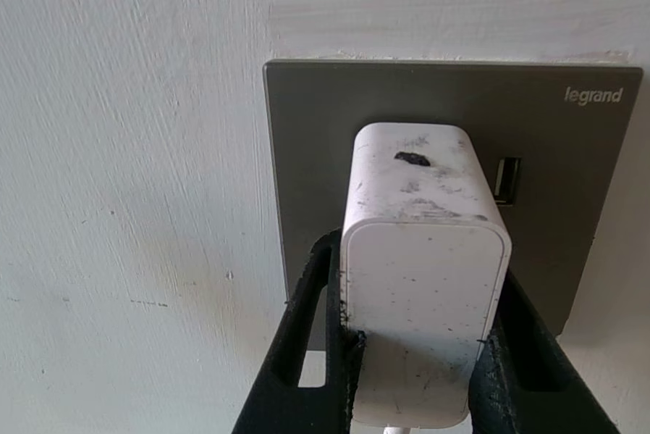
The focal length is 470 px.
Once the photo is flipped top to bottom, which side of the frame holds the white adapter near column 427, row 243, right or left?
right

Turn the picture a full 360 degrees. Is the white adapter near column 427, row 243 now to the left or right of the dark grey wall socket near column 543, row 114?
left

If the image is read out row by row starting from the top, is the dark grey wall socket near column 543, row 114 reached after the white adapter near column 427, row 243?
no

